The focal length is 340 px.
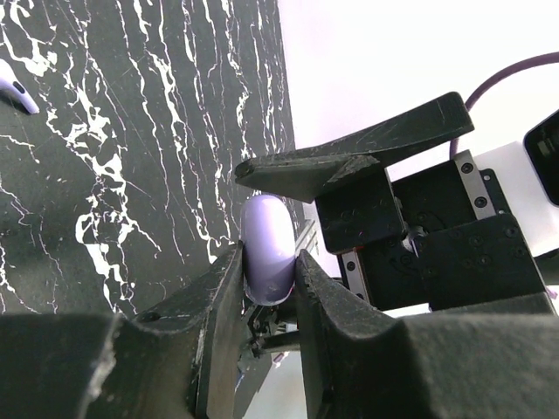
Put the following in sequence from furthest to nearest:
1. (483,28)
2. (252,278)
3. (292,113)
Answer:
(292,113) > (483,28) > (252,278)

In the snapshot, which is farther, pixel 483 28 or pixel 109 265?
pixel 483 28

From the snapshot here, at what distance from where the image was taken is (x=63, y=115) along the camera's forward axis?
0.227 metres

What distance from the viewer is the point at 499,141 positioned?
0.619 m

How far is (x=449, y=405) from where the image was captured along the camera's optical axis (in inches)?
1.32

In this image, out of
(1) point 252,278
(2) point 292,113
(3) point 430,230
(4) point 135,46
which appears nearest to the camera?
(1) point 252,278

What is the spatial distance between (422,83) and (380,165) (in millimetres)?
545

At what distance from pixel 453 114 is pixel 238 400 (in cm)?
42.8

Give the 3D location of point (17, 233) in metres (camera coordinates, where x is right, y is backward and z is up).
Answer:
(-0.149, -0.198, -0.013)

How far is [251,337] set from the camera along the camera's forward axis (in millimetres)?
494

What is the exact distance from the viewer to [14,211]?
19.6cm

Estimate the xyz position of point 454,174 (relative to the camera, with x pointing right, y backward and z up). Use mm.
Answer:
(103, -194, 22)

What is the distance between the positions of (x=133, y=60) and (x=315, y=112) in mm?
482

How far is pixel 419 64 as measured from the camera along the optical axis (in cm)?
62.4

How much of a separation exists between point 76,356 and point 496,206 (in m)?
0.197

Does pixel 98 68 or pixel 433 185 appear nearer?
pixel 433 185

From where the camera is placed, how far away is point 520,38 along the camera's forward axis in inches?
22.12

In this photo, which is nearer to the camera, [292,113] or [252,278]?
[252,278]

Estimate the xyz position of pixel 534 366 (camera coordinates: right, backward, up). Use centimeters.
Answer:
(2.6, -3.4, -1.6)

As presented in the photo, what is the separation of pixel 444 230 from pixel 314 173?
73 mm

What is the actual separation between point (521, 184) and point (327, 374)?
16.5 cm

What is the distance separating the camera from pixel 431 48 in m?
0.611

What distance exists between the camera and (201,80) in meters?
0.387
